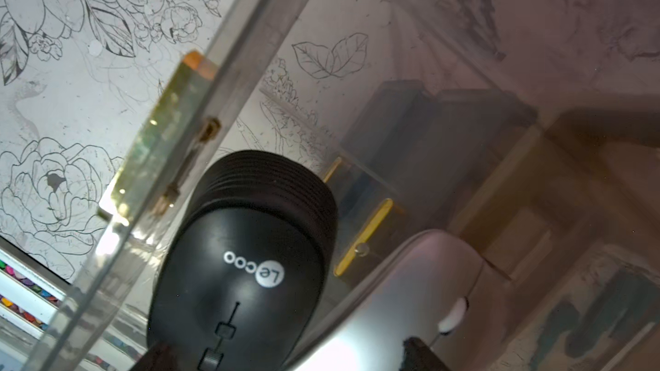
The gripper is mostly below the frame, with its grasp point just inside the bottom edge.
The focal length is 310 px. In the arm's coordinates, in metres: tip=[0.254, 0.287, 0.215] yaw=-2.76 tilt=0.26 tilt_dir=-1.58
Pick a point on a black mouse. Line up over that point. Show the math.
Black mouse: pixel (240, 280)
Where the gripper would land: (284, 323)
Error right in the picture: about -0.015 m
Error up in the picture: about 0.017 m
Picture right, in the arm's axes = (cos(yaw), sin(yaw)) = (cos(-2.76), sin(-2.76)) = (-0.928, -0.372)
Picture up, in the arm's axes = (-sin(yaw), cos(yaw)) = (0.372, -0.928)
Move = error right * picture right + error up * picture up = -0.015 * (-0.928, -0.372) + 0.017 * (0.372, -0.928) = (0.020, -0.010) m
Target = tip + move = (0.254, 0.287) + (0.020, -0.010) = (0.274, 0.277) m
Length of the move = sqrt(0.020^2 + (-0.010)^2) = 0.022 m
Already lined up (within 0.02 m)? 0.022 >= 0.02, so no
